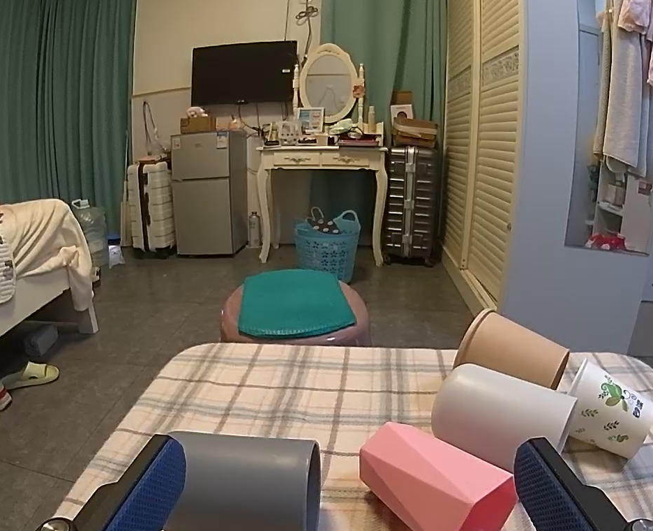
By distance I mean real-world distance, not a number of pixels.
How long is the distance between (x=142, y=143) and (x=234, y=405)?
308.6 cm

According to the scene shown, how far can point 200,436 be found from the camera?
240 millimetres

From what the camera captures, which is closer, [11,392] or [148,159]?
[11,392]

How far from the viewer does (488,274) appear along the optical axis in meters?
1.717

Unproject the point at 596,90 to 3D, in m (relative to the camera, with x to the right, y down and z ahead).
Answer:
(0.909, -0.642, 1.187)

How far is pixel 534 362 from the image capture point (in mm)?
323

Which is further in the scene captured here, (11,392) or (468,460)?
(11,392)

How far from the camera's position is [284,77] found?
106.15 inches

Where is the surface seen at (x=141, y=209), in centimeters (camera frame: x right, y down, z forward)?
(-124.9, -40.4, 271.3)

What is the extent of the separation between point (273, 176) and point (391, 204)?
0.797m

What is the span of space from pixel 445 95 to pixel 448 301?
1448mm

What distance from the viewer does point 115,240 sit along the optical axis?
307.4 centimetres

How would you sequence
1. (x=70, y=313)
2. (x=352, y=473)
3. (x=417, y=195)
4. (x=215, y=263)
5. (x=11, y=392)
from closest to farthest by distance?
(x=352, y=473)
(x=11, y=392)
(x=70, y=313)
(x=417, y=195)
(x=215, y=263)

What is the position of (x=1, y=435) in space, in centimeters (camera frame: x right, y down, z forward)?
(-101.7, 47.5, 96.9)

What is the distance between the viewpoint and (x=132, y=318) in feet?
5.982

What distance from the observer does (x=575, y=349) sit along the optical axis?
4.680 feet

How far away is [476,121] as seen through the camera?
6.363 feet

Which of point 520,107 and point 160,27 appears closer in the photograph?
point 520,107

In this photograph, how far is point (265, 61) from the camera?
2672mm

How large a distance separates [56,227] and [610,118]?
6.510 ft

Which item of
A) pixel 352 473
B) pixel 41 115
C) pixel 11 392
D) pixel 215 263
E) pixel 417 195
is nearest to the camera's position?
pixel 352 473

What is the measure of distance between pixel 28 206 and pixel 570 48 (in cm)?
198.6

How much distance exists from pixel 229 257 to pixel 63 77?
222.4cm
